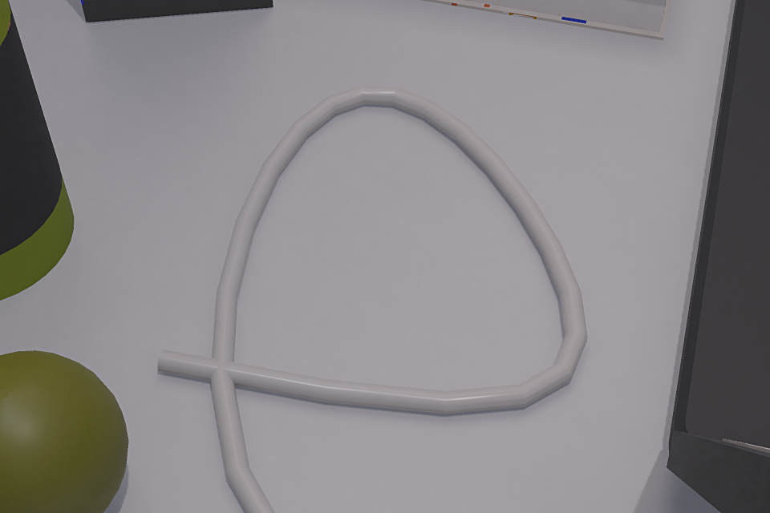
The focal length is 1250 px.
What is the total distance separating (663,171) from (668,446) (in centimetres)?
8.4

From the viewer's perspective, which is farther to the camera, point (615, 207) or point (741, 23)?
point (741, 23)

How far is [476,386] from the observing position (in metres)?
0.285

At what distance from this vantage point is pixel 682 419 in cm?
26.5

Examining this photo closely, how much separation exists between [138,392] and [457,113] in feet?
0.390

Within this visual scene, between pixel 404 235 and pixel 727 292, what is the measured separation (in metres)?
0.080

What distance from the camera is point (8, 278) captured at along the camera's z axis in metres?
0.300

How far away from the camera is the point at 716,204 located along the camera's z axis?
30.4cm

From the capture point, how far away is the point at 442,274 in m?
0.307

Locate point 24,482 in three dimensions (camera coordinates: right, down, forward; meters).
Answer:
(-0.067, 0.042, 0.234)

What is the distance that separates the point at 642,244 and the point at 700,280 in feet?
0.083

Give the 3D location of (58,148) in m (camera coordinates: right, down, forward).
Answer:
(-0.088, -0.029, 0.337)

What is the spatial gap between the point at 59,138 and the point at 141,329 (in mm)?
72

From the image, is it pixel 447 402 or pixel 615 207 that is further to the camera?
pixel 615 207

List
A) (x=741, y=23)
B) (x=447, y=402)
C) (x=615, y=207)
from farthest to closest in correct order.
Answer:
1. (x=741, y=23)
2. (x=615, y=207)
3. (x=447, y=402)

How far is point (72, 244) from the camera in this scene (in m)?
0.315

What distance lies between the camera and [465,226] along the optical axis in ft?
1.039

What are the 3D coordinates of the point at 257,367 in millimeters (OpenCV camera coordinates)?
(-29, 25, 284)

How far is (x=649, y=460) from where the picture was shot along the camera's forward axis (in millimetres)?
272

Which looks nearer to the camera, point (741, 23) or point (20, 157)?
point (20, 157)

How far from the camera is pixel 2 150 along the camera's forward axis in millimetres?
275

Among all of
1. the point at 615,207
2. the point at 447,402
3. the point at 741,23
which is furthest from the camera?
the point at 741,23

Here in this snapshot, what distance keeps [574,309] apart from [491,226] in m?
0.036
